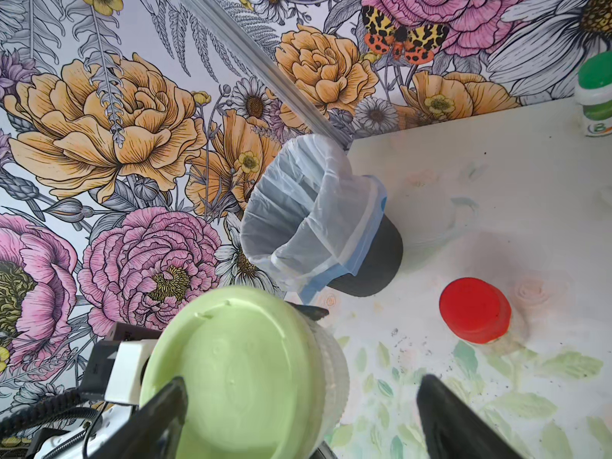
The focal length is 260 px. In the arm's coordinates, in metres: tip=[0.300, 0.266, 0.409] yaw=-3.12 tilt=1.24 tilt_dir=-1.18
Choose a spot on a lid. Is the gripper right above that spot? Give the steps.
Lid: pixel (244, 366)
Where the gripper would land: (303, 386)
Gap right in the picture ≈ -0.028 m
Gap up in the picture ≈ 0.009 m
Picture right, in the arm's axes = (cos(yaw), sin(yaw)) = (cos(-3.12), sin(-3.12)) = (-1.000, -0.022)
Picture up, in the arm's axes = (-sin(yaw), cos(yaw)) = (0.022, -1.000)
Move = gap right × picture right + gap up × picture up = -0.028 × (-1.000, -0.022) + 0.009 × (0.022, -1.000) = (0.028, -0.008) m
Goal = tip + move = (0.300, 0.266) + (0.028, -0.008) = (0.328, 0.258) m
Distance to move = √(0.028² + (-0.008)²) = 0.029 m
Lined up (within 0.02 m)? 0.029 ≥ 0.02, so no
